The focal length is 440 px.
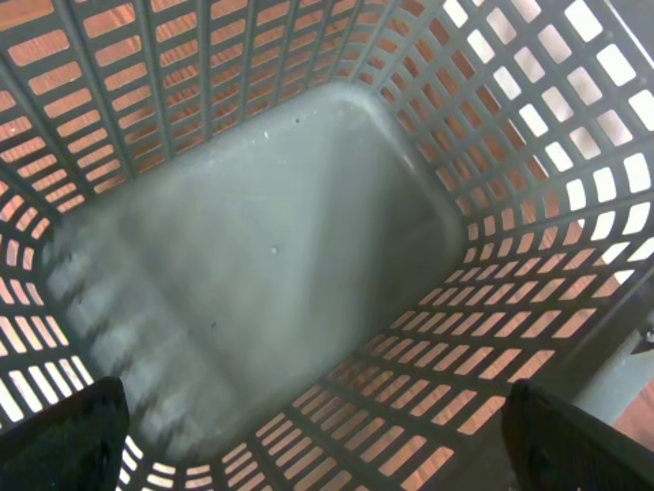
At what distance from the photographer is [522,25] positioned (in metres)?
0.274

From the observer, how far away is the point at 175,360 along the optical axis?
328 mm

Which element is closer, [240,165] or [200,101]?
[200,101]

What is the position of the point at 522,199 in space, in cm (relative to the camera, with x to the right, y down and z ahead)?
(15.2, -3.6, 35.0)

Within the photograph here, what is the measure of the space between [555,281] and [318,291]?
6.87 inches

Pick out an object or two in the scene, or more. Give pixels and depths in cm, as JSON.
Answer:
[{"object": "grey basket", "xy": [284, 232], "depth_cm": 37.0}]

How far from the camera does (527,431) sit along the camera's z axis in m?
0.087

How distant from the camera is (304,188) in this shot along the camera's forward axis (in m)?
0.382

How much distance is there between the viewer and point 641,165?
0.879ft

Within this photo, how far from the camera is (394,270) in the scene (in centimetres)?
38.9

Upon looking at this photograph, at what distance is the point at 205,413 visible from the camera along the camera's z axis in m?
0.326

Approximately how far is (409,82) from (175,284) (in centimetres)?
25.0

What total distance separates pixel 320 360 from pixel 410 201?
16.4cm

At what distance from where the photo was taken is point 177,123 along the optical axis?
0.306 metres

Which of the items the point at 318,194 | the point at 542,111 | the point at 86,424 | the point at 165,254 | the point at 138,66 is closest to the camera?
the point at 86,424

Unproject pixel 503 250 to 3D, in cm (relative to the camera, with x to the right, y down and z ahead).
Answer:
(14.3, 0.4, 36.6)

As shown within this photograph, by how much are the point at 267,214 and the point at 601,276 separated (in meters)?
0.238

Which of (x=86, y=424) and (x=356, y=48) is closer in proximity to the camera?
(x=86, y=424)
